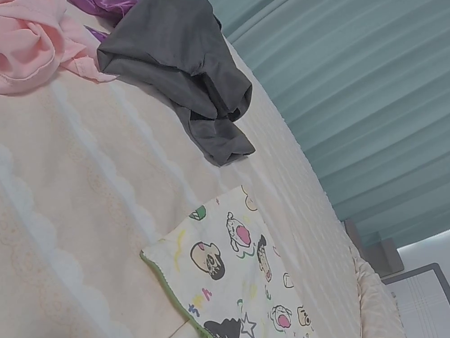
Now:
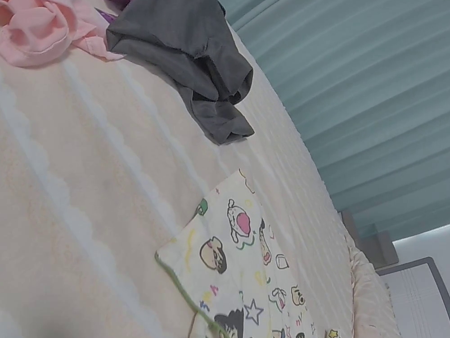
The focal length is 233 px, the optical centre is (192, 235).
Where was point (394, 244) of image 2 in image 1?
[399, 251]
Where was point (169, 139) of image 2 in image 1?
[166, 165]
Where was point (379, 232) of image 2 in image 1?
[383, 239]
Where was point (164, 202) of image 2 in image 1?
[161, 235]
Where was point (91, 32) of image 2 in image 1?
[80, 52]
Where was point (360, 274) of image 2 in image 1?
[366, 286]
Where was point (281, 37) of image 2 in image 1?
[278, 48]
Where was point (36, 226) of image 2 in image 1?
[21, 274]
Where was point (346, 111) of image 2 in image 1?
[345, 120]
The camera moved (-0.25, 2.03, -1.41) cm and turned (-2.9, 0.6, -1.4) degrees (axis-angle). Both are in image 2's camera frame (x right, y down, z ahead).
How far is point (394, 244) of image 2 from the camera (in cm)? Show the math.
In image 1: (399, 251)
Lens distortion: too large to triangulate
Depth by eye ≈ 129.8 cm
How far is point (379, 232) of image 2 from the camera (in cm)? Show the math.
In image 1: (383, 239)
Lens distortion: too large to triangulate
Depth by eye ≈ 139.1 cm
